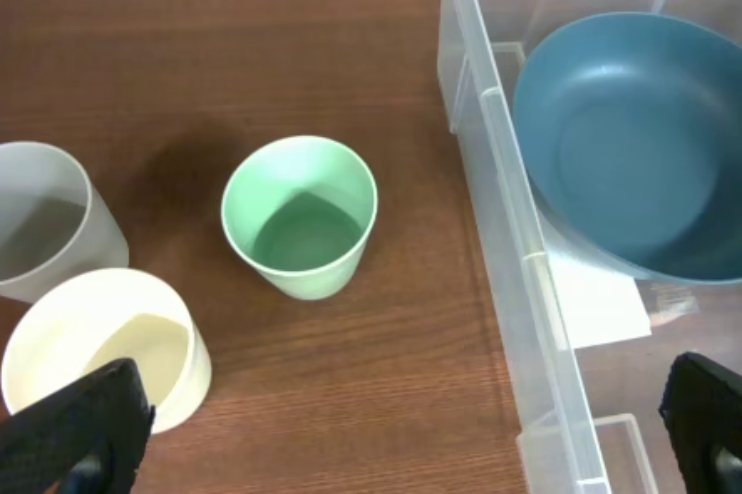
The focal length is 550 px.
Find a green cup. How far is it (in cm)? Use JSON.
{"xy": [300, 191], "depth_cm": 32.8}
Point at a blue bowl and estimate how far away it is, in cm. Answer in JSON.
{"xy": [669, 141], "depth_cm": 40.7}
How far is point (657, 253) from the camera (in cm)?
36.5
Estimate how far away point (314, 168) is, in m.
0.31
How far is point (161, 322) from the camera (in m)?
0.30
